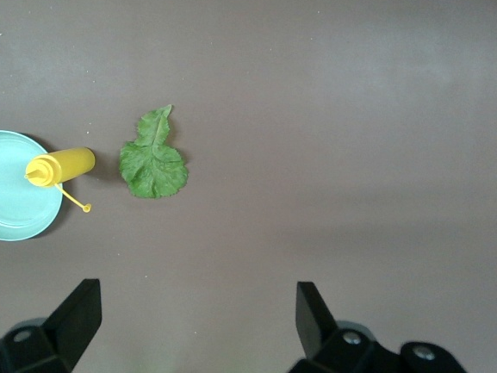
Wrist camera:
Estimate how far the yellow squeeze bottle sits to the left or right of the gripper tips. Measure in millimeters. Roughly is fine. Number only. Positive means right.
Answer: -223
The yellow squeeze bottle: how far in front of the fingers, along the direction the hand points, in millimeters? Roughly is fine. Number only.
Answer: 296
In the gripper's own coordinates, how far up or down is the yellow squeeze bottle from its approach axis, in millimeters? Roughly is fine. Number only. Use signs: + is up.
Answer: +23
